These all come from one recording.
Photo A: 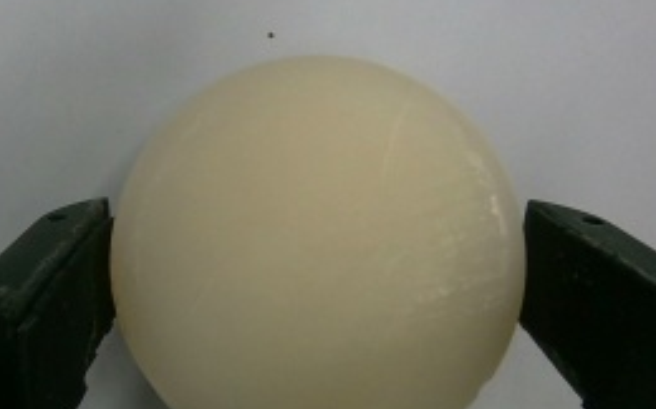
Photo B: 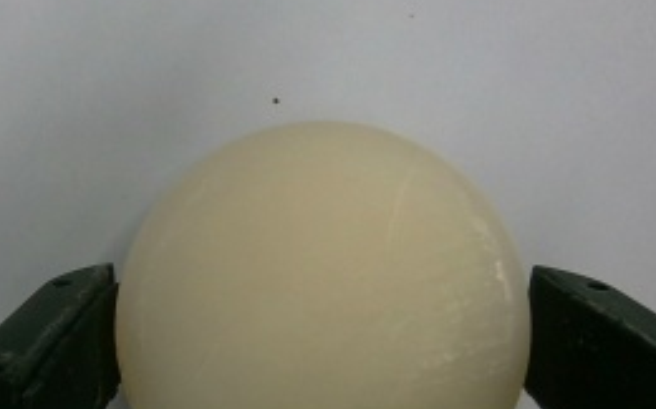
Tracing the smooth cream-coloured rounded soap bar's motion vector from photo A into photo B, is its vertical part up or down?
Down.
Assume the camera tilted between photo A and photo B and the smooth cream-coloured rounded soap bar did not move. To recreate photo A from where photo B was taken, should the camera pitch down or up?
Down.
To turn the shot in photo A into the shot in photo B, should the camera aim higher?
Yes.
